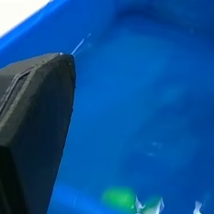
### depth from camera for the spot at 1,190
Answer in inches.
Depth: 2.6 in.

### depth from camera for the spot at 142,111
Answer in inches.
Depth: 11.6 in.

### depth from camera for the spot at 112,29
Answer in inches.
Depth: 14.9 in.

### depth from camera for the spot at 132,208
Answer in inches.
Depth: 9.1 in.

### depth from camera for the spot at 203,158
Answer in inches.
Depth: 10.1 in.

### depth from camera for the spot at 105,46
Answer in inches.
Depth: 14.3 in.

